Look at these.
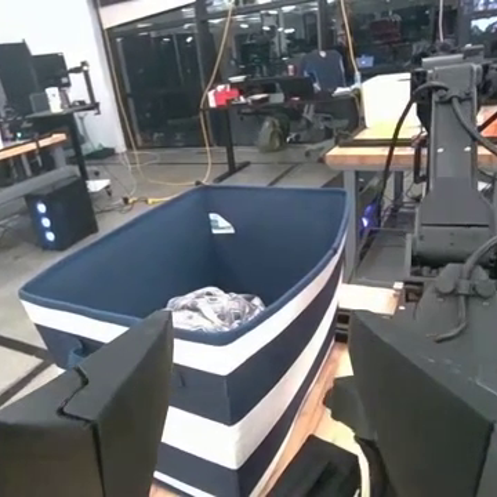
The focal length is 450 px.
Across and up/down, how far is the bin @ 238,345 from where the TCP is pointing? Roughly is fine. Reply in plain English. Move the gripper 0 in to the left and 6 in down.
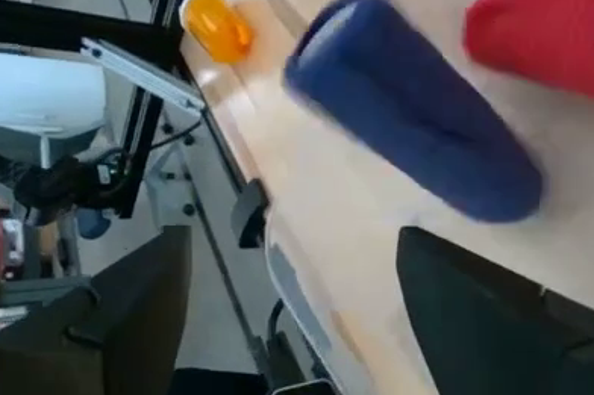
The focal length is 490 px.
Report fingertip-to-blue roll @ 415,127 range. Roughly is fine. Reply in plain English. Close to 3 in.
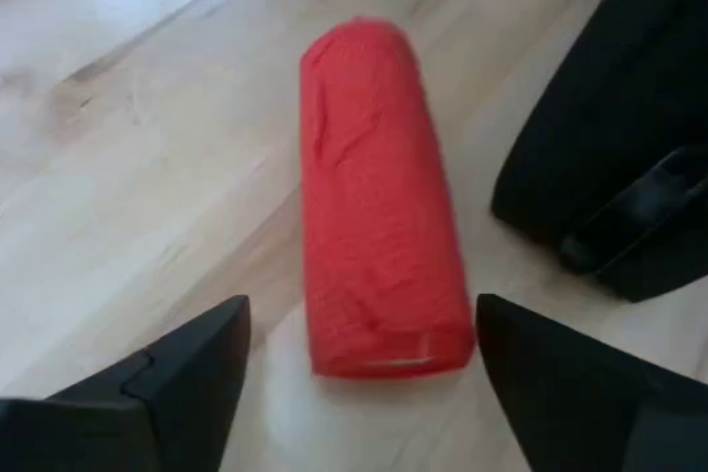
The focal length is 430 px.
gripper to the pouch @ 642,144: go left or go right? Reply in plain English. From what I can see, right.
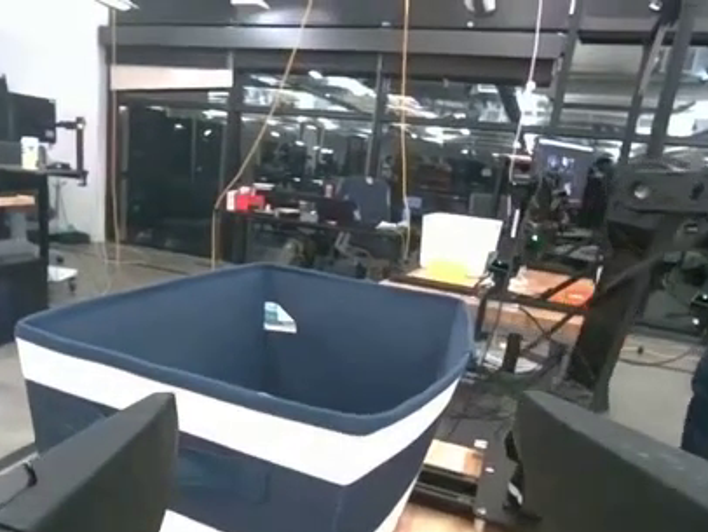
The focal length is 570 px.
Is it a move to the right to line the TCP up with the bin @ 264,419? No.
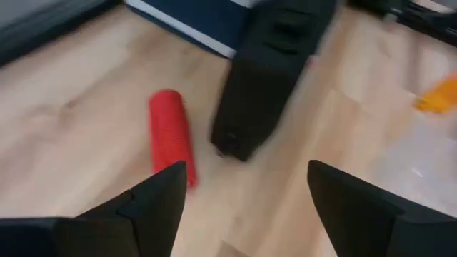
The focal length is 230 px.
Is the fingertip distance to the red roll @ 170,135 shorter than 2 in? No.
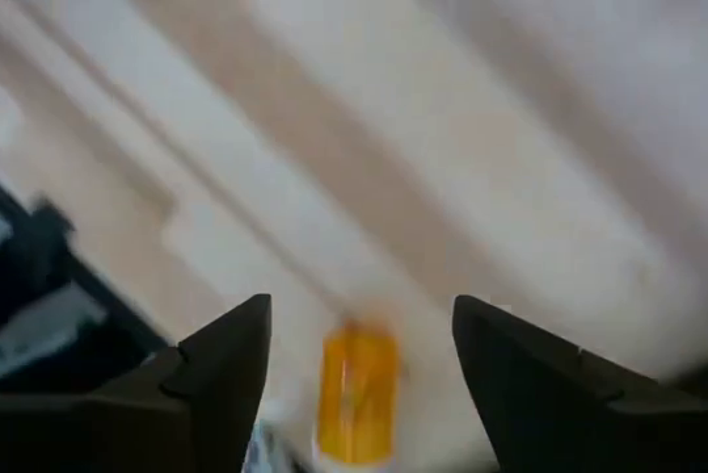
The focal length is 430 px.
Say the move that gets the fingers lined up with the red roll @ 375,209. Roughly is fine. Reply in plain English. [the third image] Roughly 0 in to the right and 1 in up.
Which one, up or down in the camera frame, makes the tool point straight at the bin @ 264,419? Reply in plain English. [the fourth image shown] Go down.
